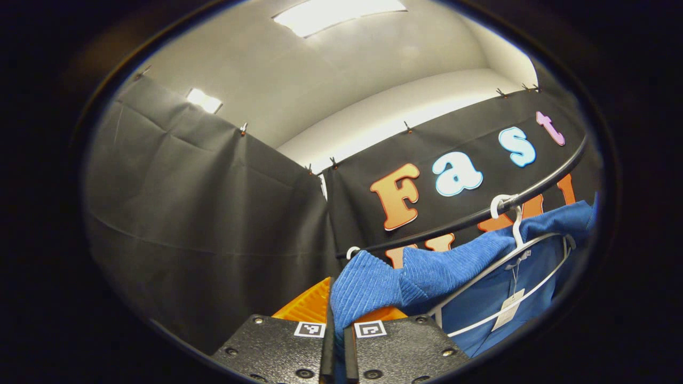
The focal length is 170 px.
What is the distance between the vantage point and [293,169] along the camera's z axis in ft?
3.15

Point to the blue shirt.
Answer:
[427, 272]

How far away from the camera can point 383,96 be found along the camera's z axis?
172.6cm

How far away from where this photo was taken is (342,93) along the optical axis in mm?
1720

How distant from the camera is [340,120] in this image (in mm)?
1933

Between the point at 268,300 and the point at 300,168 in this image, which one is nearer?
the point at 268,300

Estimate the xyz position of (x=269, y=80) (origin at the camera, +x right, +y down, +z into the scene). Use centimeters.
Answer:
(-73.9, -132.7, 125.8)

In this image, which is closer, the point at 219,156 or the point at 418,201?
the point at 219,156

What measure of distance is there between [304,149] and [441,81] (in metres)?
2.02

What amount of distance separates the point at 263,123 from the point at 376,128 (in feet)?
4.56

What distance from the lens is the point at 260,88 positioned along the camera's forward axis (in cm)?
130.9

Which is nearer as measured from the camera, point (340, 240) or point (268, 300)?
point (268, 300)

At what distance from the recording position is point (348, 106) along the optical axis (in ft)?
6.39

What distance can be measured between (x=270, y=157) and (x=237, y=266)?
2.032 feet

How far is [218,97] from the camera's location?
3.811ft

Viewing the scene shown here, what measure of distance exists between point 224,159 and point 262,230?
35.1cm

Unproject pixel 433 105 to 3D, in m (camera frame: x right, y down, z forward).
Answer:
(0.933, -1.023, 1.312)

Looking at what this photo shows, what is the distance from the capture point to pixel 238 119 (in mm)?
1599
